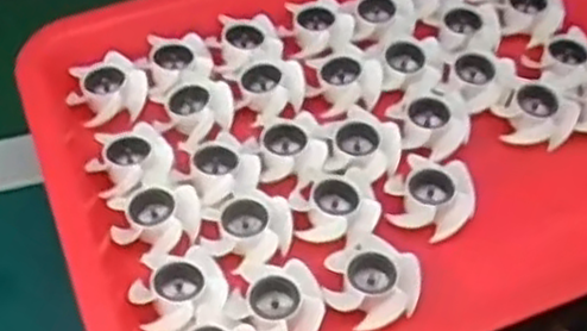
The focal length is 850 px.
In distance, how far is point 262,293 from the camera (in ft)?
1.281

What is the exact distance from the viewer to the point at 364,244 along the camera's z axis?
15.80 inches

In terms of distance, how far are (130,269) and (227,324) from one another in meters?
0.062

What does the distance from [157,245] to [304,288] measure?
0.249ft

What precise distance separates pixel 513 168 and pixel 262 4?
174 millimetres

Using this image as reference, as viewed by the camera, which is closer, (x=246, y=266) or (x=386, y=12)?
(x=246, y=266)

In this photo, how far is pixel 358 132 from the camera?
44.4 cm

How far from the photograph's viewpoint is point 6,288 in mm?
473

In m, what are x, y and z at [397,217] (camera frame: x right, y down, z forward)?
(0.052, 0.026, 0.423)

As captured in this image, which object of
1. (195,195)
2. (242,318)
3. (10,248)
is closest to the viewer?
(242,318)

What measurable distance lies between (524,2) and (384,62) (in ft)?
0.341

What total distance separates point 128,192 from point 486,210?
0.588 feet

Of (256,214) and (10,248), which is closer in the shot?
(256,214)

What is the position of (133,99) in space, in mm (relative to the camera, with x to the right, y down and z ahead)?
(-88, -36, 466)

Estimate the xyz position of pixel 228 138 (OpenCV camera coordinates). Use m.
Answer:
(-0.033, -0.014, 0.435)

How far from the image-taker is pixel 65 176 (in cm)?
42.0

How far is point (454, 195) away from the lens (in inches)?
16.25

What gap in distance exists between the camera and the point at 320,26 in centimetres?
49.1

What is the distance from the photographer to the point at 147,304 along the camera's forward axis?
15.10 inches

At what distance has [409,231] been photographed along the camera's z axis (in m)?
0.412

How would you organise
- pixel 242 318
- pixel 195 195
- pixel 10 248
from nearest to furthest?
1. pixel 242 318
2. pixel 195 195
3. pixel 10 248

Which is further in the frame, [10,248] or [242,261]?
[10,248]
